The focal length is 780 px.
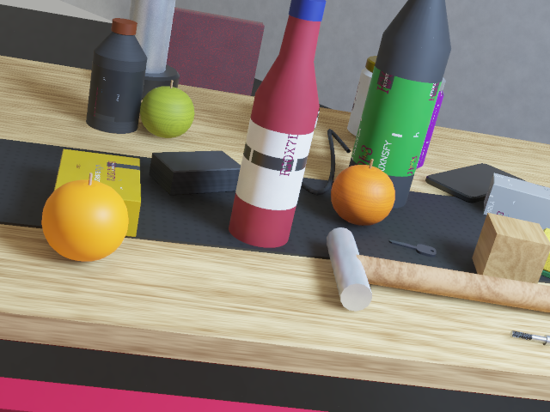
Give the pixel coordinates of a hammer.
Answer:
(449, 283)

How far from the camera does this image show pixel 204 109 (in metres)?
1.121

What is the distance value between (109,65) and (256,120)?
0.964 feet

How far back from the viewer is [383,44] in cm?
85.2

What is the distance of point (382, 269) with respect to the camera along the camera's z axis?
702mm

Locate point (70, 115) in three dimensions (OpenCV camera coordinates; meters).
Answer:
(-0.261, -0.115, 0.981)

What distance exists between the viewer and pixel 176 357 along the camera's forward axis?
597mm

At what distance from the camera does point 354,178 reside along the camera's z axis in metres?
0.808

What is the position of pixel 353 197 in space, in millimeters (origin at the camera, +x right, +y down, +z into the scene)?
(81, -8, 803)

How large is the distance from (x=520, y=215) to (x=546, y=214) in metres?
0.029

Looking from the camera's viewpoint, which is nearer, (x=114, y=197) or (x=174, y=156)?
(x=114, y=197)

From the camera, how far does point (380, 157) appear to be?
877 millimetres

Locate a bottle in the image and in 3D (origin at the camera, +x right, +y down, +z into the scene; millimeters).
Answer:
(279, 135), at (4, -63, 697)

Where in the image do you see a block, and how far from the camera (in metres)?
[511, 249], 0.754 metres

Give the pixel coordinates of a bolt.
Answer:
(532, 337)

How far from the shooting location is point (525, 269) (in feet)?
2.497

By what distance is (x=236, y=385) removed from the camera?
1.825 m

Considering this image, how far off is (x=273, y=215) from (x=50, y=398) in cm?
42.6

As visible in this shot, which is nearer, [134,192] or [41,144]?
[134,192]

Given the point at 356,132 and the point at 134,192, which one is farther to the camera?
the point at 356,132

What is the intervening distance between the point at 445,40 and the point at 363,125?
0.420ft
